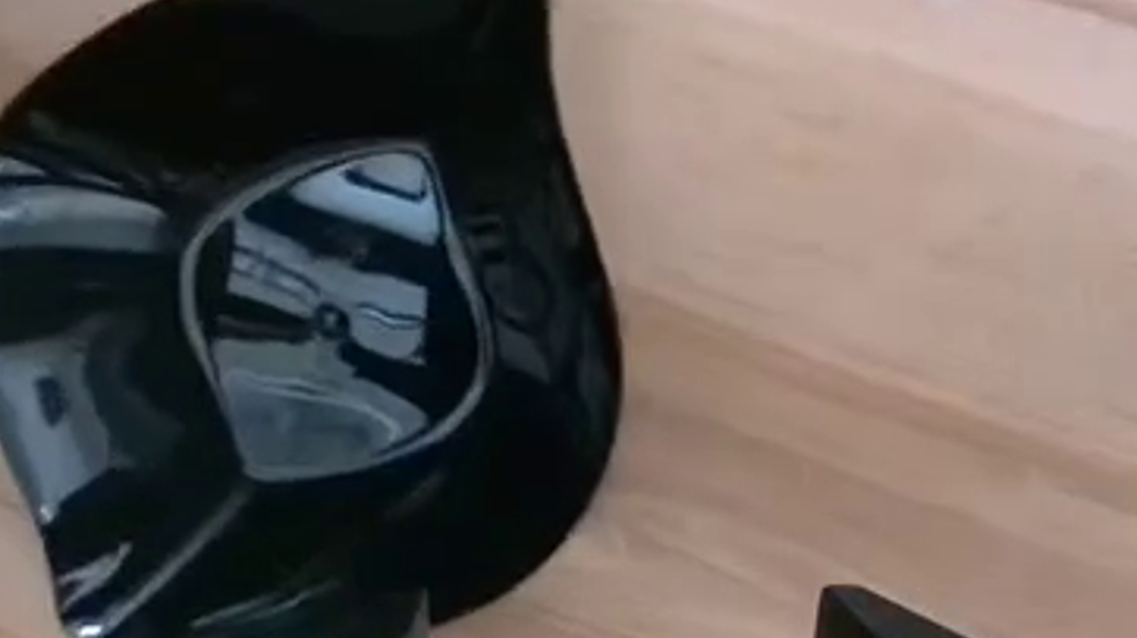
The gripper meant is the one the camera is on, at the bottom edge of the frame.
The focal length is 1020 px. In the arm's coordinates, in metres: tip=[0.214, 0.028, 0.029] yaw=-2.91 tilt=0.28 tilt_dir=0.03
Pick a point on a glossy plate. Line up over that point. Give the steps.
Glossy plate: pixel (287, 322)
Spot straight below the gripper: (690, 496)
Gap right in the picture ≈ -0.055 m
Gap up in the picture ≈ 0.025 m
Picture right, in the arm's axes = (cos(yaw), sin(yaw)) = (cos(-2.91), sin(-2.91)) = (-0.973, -0.230)
Picture up, in the arm's axes = (-sin(yaw), cos(yaw)) = (0.230, -0.973)
Move = gap right × picture right + gap up × picture up = -0.055 × (-0.973, -0.230) + 0.025 × (0.230, -0.973) = (0.059, -0.012) m
New position = tip + move = (0.214, 0.028) + (0.059, -0.012) = (0.273, 0.016) m
Distance to move = √(0.059² + (-0.012)²) = 0.060 m
Lined up already (within 0.02 m)? 0.060 ≥ 0.02, so no
